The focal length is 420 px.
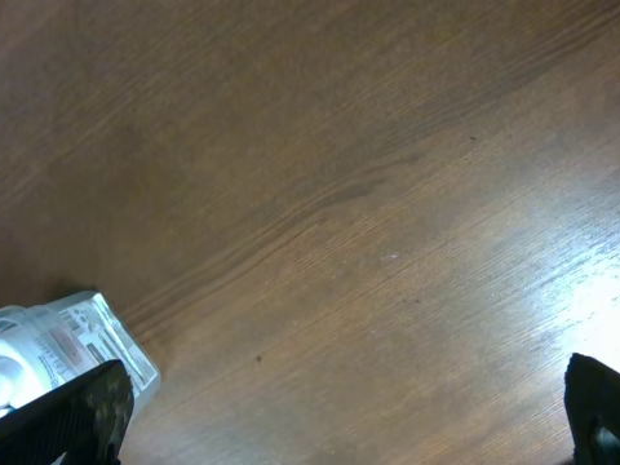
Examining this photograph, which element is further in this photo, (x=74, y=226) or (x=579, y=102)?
(x=74, y=226)

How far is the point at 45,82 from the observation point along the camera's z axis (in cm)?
37.4

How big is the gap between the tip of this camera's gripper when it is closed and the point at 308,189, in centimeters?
27.7

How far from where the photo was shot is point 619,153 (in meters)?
0.331

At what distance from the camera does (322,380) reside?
386mm

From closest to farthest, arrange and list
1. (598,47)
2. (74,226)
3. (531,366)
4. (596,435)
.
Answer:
(596,435) < (598,47) < (531,366) < (74,226)

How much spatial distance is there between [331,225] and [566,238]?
201 mm

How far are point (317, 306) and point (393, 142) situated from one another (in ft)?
0.518

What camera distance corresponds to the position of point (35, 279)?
0.400 metres

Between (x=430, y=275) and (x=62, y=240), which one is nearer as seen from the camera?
(x=430, y=275)

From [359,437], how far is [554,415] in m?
0.179

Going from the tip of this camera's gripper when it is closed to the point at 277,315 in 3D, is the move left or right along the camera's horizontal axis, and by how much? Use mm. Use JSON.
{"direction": "left", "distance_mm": 34}

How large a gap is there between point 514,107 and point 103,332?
389 mm

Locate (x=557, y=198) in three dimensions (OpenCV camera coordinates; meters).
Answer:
(0.209, -0.029, 0.341)

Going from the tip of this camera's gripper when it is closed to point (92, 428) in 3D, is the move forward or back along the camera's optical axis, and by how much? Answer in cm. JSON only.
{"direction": "back", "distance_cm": 1.9}

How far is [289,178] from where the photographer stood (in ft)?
1.190

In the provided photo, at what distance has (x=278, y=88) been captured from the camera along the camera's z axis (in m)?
0.353

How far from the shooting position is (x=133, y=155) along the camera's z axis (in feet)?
1.228

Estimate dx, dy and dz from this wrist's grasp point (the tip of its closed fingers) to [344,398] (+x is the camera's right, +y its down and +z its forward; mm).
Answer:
(27, 119, 291)

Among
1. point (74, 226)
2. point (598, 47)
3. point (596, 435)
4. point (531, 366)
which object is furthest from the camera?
point (74, 226)

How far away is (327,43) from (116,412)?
0.327 metres

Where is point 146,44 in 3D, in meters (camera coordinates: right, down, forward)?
(-0.138, -0.160, 0.360)

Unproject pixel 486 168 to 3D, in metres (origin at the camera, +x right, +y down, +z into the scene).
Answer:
(0.148, -0.054, 0.344)

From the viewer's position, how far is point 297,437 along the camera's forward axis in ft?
1.301

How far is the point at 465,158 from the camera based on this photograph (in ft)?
1.131

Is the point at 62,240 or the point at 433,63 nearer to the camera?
the point at 433,63

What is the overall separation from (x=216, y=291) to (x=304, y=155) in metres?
0.145
